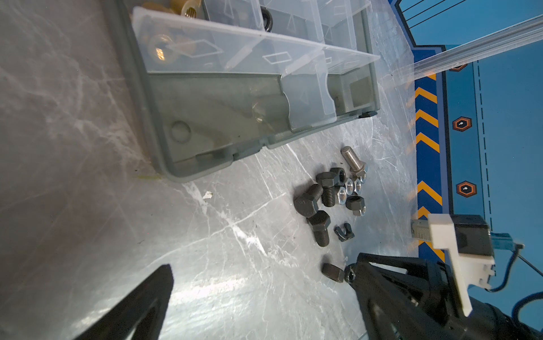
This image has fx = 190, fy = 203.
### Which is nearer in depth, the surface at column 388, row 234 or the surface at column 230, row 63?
the surface at column 230, row 63

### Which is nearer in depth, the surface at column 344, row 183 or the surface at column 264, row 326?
the surface at column 264, row 326

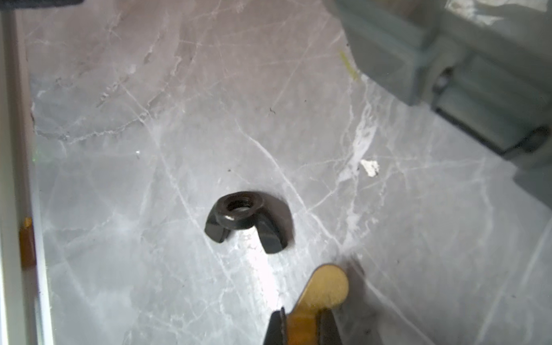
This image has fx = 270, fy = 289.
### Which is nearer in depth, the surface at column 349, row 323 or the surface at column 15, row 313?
the surface at column 349, row 323

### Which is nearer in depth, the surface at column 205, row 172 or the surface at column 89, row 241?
the surface at column 205, row 172

